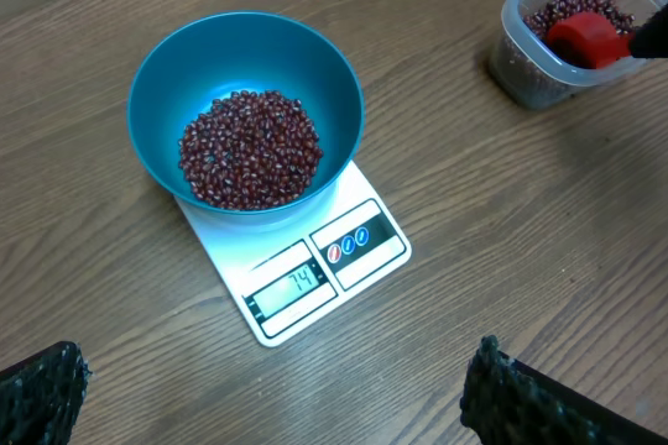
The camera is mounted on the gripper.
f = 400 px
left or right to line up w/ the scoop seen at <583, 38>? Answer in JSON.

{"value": "right"}

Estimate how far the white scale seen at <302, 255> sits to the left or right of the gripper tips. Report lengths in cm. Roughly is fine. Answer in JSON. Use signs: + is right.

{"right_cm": 2}

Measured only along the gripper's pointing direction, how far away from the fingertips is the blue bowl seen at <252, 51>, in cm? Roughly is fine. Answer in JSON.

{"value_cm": 29}

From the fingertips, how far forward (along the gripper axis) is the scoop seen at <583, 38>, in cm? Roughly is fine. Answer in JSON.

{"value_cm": 33}

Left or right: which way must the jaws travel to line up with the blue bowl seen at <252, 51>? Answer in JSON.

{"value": "left"}

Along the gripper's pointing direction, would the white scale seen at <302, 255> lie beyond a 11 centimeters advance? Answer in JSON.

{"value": true}

